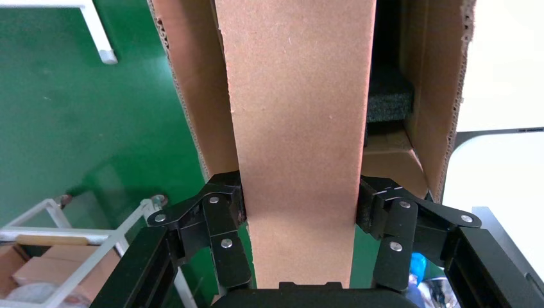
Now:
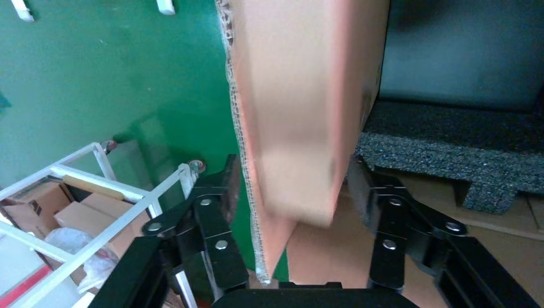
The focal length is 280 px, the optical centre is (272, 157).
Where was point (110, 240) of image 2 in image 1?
[80, 283]
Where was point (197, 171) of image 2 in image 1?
[160, 204]
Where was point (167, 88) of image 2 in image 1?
[118, 132]
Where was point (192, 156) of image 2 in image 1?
[152, 192]
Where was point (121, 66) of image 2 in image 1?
[68, 118]
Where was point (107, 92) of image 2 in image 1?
[55, 146]
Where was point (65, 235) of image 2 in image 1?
[28, 291]
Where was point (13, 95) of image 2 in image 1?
out of view
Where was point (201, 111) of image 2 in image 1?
[155, 148]
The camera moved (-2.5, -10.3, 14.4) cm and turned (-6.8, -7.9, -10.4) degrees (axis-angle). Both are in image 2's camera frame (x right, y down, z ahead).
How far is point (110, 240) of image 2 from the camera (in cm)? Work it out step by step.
Match in image 1: (80, 283)
Lens distortion: small
Without the rotation = (80, 283) rotated by (6.8, 7.9, 10.4) degrees = (124, 208)
Shift in y = 208 - 240 = -32 px
Pixels from centre = 208 - 157 = 51 px
Depth = (focal length * move down - pixels from centre * move ahead) / shift = (280 * (-10.3) - 51 * 14.4) / (-32) = (-2884 - 734.4) / (-32) = -3618.4 / (-32) = 113.1 cm
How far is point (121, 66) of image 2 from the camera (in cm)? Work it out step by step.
Match in image 1: (68, 118)
Lens distortion: small
Without the rotation = (68, 118) rotated by (6.8, 7.9, 10.4) degrees = (129, 57)
Shift in y = 57 - 66 = -9 px, too small to triangulate
Depth by eye ≈ 173.7 cm
